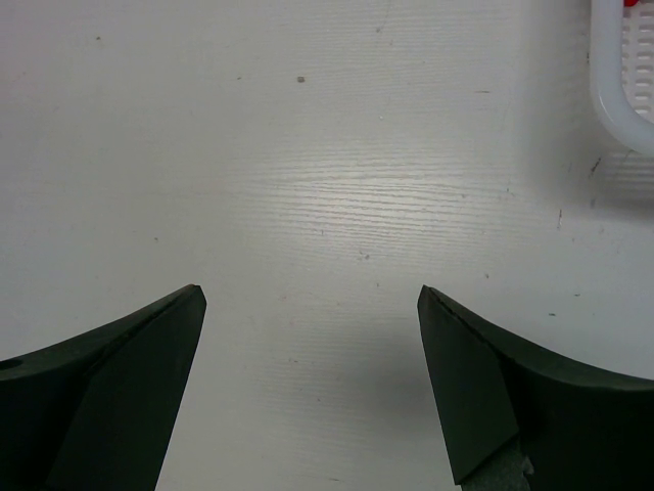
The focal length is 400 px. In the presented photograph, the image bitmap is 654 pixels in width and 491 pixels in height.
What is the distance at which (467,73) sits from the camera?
0.303 metres

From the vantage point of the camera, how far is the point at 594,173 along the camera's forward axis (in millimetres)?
283

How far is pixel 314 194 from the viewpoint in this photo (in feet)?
1.071

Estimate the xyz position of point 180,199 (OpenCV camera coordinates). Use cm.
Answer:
(-13.0, -4.5, 35.2)

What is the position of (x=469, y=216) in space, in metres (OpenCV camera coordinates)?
(0.107, -0.027, 0.300)

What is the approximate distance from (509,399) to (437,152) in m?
0.256

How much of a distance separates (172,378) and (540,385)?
0.100m

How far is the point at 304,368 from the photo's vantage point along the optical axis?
0.324 m

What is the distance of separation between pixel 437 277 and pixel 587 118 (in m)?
0.156

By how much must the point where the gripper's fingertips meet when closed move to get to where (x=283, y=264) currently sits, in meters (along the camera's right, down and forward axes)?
(-0.030, -0.006, 0.181)

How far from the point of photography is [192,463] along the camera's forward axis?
1.124ft

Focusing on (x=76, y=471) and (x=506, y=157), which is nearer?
(x=76, y=471)

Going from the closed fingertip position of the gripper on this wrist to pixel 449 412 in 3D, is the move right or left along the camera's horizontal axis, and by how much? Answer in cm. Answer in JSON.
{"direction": "right", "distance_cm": 4.2}

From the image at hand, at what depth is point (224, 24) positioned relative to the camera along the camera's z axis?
348 millimetres

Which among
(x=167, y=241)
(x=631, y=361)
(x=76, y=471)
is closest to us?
(x=76, y=471)

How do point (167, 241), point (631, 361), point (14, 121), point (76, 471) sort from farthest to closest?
point (14, 121), point (167, 241), point (631, 361), point (76, 471)

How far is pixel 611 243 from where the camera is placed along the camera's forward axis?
0.280 m

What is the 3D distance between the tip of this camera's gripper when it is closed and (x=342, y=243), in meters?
0.173

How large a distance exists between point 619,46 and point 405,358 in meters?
0.231

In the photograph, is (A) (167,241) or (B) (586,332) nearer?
(B) (586,332)

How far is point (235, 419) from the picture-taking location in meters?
0.335

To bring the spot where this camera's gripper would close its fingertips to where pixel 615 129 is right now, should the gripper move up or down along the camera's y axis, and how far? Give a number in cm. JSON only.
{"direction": "up", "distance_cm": 7.6}

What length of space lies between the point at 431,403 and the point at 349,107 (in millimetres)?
240

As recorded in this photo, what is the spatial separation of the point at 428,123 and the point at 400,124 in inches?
0.86

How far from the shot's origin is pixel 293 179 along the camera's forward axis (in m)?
0.330

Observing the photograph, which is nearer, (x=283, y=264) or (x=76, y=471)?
(x=76, y=471)

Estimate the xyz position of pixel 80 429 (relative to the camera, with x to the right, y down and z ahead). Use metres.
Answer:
(-0.048, 0.034, 0.076)
